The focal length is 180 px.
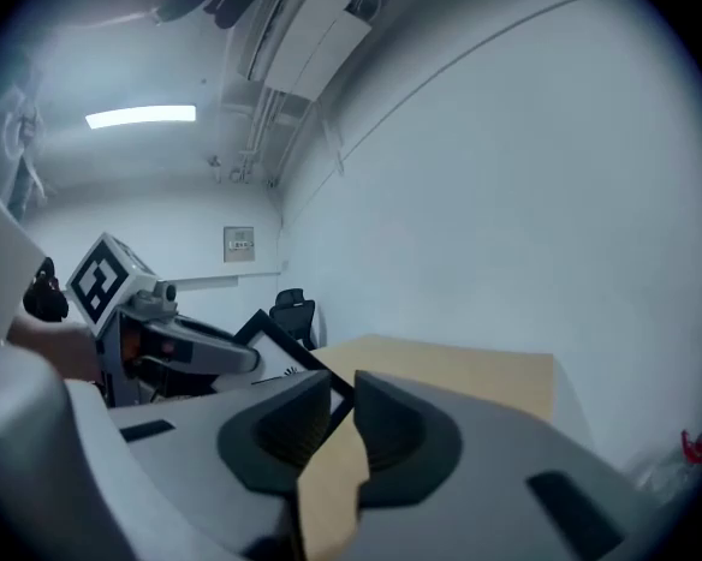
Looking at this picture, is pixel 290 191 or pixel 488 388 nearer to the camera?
pixel 488 388

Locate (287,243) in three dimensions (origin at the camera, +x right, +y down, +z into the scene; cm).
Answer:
(-81.0, -48.3, 223.6)

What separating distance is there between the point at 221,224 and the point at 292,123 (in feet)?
4.985

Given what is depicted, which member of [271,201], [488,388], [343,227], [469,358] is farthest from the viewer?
[271,201]

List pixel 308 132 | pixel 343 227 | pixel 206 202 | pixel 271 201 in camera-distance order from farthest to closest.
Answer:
1. pixel 271 201
2. pixel 206 202
3. pixel 308 132
4. pixel 343 227

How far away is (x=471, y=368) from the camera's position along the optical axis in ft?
1.569

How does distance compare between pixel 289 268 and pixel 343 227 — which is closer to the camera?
pixel 343 227

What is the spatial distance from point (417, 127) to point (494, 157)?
0.416m

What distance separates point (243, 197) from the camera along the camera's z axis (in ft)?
7.171

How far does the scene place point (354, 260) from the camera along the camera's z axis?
3.941ft

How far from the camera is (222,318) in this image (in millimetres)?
2008

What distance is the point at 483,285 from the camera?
1.935ft

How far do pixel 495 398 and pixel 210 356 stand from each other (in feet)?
1.767

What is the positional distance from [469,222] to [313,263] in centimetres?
135.2

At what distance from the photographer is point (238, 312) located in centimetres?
212.2

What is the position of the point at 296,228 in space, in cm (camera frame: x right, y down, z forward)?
(-62.1, -59.3, 198.0)

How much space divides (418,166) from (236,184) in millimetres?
2515

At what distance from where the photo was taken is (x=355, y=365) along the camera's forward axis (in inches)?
26.75

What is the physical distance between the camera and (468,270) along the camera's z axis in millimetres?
635

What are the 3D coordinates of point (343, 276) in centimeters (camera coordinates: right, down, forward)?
(-5.7, -2.6, 131.8)

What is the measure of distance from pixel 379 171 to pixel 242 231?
2.041 meters

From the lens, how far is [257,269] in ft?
7.461

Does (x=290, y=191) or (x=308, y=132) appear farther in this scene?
(x=290, y=191)
